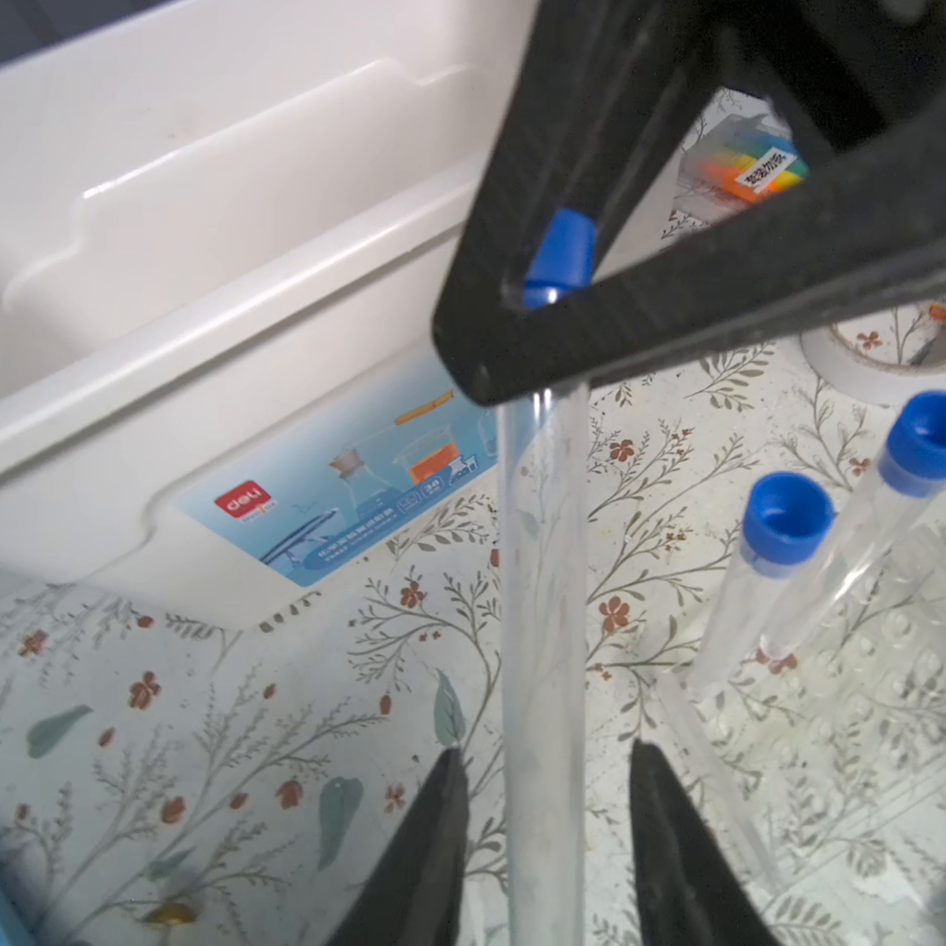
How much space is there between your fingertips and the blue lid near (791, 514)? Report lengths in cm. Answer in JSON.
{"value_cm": 6.6}
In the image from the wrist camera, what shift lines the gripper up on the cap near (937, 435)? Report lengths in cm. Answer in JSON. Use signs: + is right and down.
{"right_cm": 8.4, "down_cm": -4.4}
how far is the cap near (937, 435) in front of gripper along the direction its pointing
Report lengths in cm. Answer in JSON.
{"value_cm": 4.1}
